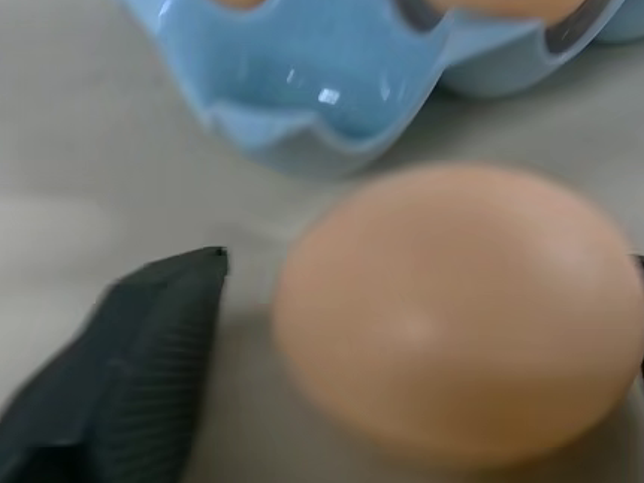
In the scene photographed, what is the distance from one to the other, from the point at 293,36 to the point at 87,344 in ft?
0.26

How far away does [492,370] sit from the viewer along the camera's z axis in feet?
0.22

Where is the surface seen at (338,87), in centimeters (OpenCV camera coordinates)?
(0.3, -3.2, 12.3)

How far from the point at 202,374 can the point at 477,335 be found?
4.3 cm

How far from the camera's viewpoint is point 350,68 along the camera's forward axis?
122 millimetres

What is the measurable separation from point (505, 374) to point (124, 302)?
0.05 metres

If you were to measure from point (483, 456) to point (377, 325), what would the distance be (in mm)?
21

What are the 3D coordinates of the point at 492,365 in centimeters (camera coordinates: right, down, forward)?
(2.0, 1.5, 6.8)

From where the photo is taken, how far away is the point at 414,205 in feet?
0.26

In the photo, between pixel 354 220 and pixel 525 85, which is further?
pixel 525 85

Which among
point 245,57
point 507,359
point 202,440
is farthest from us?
point 245,57

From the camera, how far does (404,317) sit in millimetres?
71

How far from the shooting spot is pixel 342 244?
8.0 centimetres

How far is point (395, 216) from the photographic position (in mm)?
79

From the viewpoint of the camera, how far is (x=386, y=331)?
0.07 metres

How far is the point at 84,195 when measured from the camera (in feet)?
0.42

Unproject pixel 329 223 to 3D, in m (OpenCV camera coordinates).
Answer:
(0.001, -0.003, 0.084)

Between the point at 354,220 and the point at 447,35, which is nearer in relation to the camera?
the point at 354,220

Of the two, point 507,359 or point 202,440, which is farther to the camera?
point 202,440

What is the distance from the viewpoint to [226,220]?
0.394ft

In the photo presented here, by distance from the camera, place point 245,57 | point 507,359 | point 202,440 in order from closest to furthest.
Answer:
point 507,359 → point 202,440 → point 245,57
